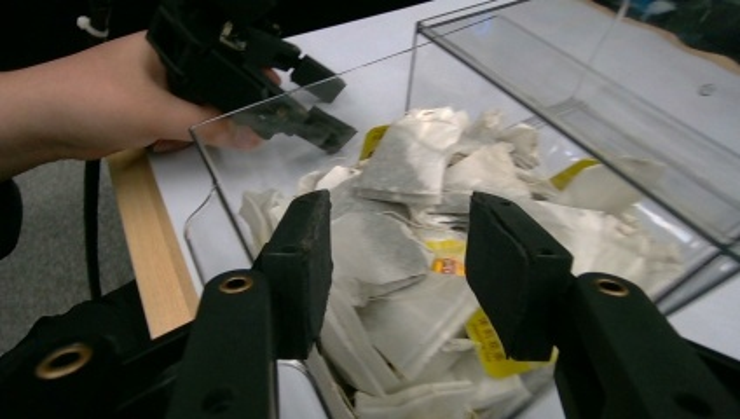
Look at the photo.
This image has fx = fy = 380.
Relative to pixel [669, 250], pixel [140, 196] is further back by 11.5 centimeters.
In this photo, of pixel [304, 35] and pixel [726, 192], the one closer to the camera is pixel [726, 192].
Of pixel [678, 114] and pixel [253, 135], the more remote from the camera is pixel [678, 114].
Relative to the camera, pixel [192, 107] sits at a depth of 23.5 centimeters.
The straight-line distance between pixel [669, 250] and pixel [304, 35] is 35.7 centimeters.
